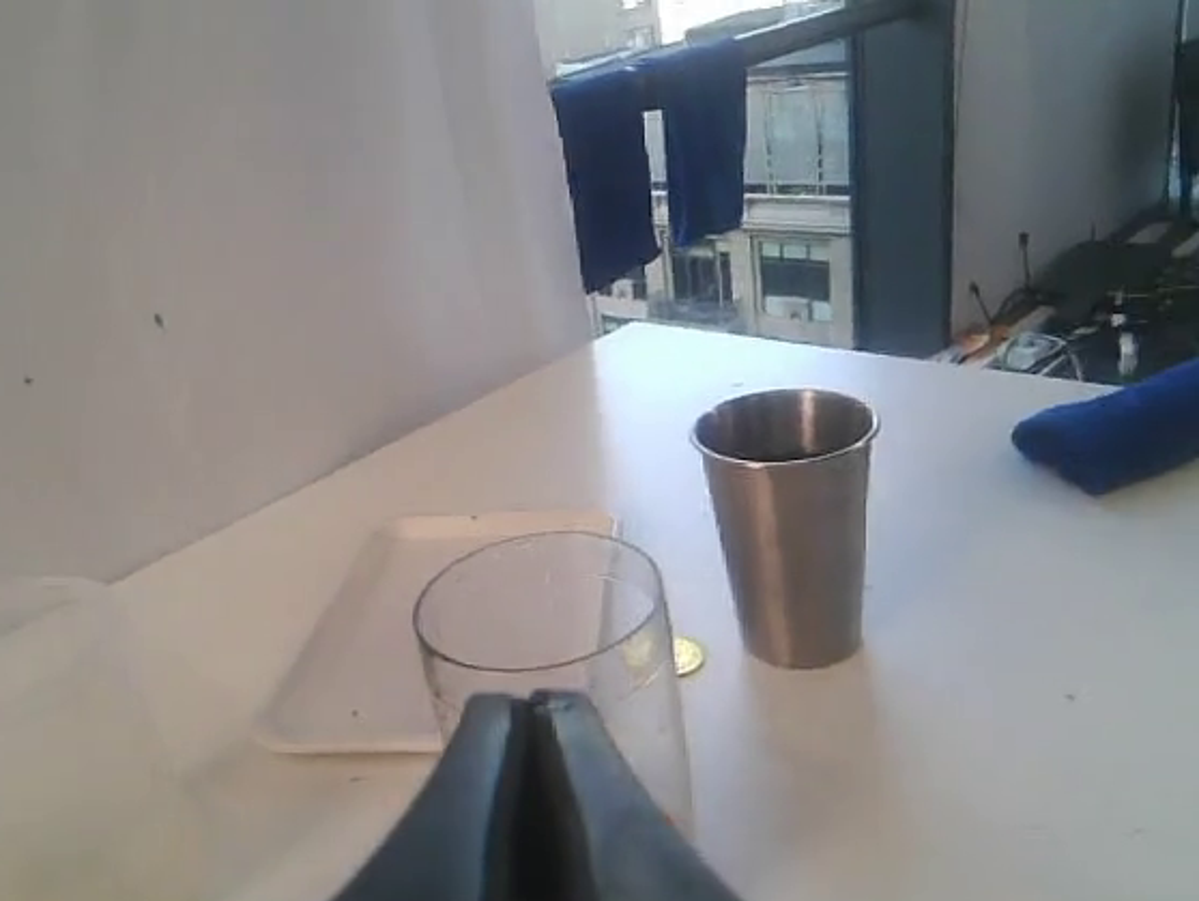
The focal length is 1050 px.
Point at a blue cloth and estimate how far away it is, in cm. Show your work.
Pixel: (1120, 439)
Opposite edges: (1104, 397), (1133, 482)
Size in the image = √((1133 − 1104)² + (482 − 397)²) = 90 px
Real size ≈ 5.4 cm
Distance = focal length × real size / size in the image = 1050 × 5.4 / 90 = 63.0 cm
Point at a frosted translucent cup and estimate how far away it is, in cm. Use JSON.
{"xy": [3, 699], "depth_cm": 38.0}
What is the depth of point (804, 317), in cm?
262.6
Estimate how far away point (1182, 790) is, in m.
0.41
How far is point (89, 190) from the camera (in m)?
0.71
